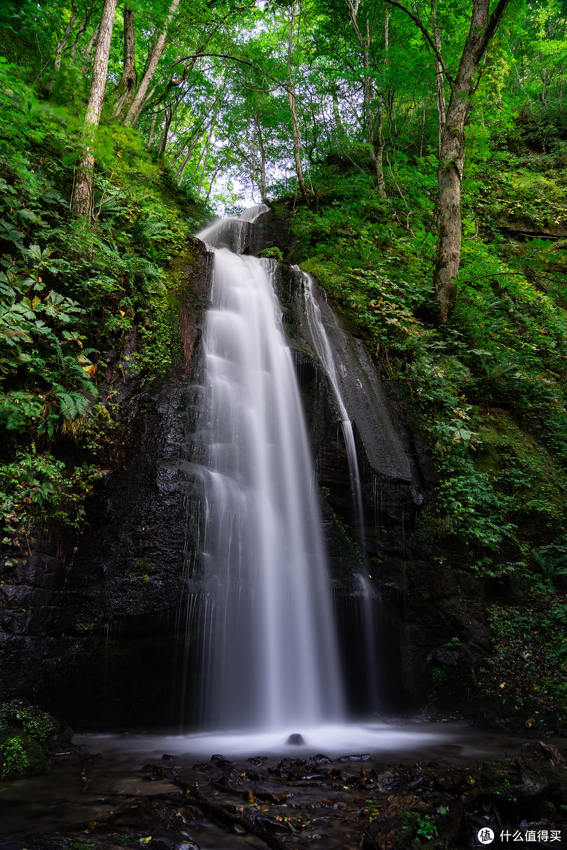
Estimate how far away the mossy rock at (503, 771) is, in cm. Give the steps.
Endpoints: (481, 773), (519, 773)
Actual span ≈ 27.2 cm
Span in the image = 519 − 481 = 38 px
Focal length ≈ 430 px
Depth = focal length × actual span ÷ span in the image = 430 × 27.2 ÷ 38 = 307.8 cm
